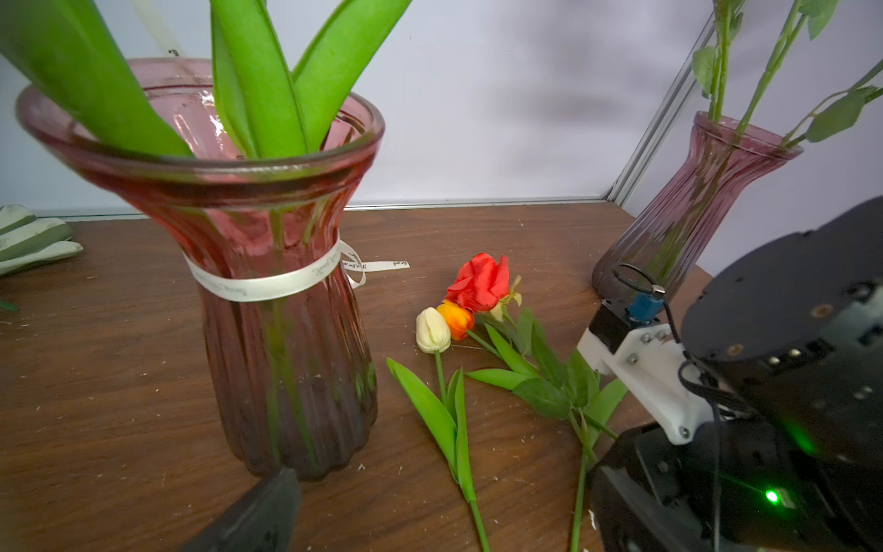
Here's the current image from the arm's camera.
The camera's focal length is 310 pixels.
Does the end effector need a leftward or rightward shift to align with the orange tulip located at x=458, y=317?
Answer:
right
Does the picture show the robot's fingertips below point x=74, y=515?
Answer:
no
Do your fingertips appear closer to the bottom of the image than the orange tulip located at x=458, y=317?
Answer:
yes
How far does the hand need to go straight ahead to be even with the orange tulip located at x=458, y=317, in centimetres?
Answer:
21.9
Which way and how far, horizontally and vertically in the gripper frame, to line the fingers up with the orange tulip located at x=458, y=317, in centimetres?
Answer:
1.7 right and 7.5 down
